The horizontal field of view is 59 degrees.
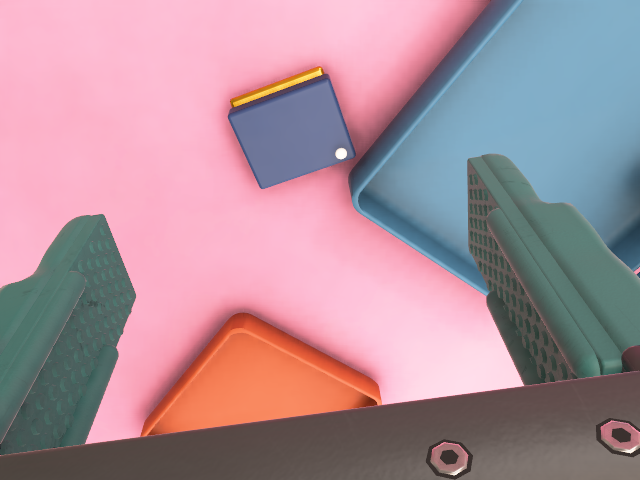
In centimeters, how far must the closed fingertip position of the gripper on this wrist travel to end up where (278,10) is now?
15.5

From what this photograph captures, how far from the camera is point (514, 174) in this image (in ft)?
0.43

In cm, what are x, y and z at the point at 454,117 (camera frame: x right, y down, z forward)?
(7.0, -6.4, 29.3)

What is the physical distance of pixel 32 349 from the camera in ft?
0.34

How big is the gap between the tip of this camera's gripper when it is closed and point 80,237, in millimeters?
53

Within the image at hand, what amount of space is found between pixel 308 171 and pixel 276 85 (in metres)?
0.05

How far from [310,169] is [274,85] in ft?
0.15

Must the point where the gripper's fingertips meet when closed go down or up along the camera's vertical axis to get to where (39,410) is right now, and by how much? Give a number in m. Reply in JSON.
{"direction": "down", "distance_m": 0.035}

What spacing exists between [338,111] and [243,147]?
5.1 cm

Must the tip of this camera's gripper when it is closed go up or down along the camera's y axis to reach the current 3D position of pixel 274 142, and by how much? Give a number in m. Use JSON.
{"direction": "up", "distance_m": 0.047}

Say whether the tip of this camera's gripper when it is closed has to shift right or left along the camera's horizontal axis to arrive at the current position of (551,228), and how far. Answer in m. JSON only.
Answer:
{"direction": "right", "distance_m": 0.052}

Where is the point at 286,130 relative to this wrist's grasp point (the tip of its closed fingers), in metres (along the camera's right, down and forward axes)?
(-0.009, -0.052, 0.128)

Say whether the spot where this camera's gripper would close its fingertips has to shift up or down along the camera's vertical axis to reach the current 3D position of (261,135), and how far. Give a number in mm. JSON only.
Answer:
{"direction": "up", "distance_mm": 50}

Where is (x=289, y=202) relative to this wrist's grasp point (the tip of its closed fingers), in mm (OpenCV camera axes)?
(-10, -19, 165)

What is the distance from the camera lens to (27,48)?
0.886ft

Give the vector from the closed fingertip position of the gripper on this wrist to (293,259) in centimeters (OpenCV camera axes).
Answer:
(-0.8, 1.4, 18.5)

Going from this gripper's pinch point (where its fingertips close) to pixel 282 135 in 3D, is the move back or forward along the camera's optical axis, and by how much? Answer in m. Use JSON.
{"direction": "forward", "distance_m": 0.130}

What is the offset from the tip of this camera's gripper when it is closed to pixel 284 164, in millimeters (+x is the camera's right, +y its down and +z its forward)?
(-11, -36, 138)

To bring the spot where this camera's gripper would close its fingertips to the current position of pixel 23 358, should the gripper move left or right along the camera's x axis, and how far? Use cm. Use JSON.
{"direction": "left", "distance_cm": 4.6}

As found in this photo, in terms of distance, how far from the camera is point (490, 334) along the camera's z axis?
1.231 feet
